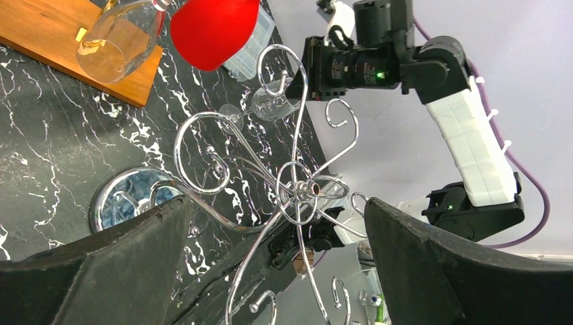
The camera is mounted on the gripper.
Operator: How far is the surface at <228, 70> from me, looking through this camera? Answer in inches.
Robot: The depth is 25.8 inches.
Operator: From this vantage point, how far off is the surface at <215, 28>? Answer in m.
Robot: That's 0.327 metres.
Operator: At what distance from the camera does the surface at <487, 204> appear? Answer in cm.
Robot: I'd say 42.3 centimetres.
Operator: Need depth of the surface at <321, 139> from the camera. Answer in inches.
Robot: Somewhere near 35.8 inches.
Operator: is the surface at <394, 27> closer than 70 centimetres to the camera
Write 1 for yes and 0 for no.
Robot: 1
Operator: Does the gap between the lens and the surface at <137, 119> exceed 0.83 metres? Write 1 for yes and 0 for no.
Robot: 0
